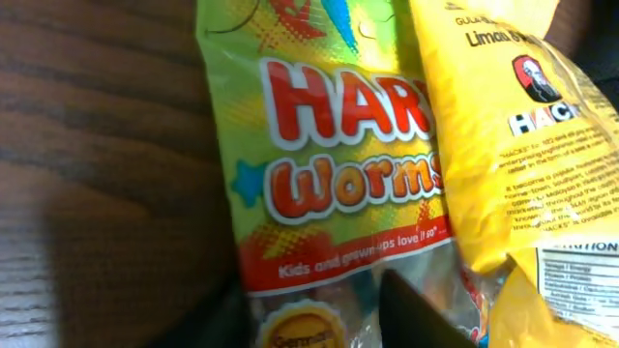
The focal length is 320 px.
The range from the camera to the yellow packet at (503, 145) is 0.077 m.
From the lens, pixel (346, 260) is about 0.077 m away.
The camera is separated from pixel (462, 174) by 0.081 m.
